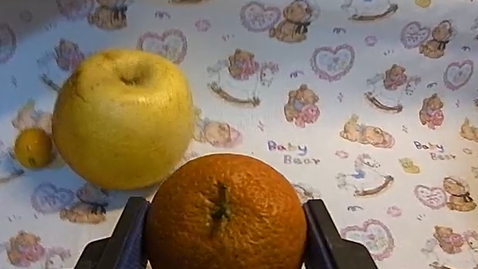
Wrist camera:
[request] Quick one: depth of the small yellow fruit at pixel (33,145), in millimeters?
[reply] About 231 mm.
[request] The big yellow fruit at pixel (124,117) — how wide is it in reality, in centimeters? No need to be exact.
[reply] I'd estimate 8 cm.
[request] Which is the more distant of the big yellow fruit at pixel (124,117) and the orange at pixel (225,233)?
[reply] My answer is the big yellow fruit.
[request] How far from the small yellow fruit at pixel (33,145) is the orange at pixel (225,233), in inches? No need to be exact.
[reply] They're about 7 in apart.
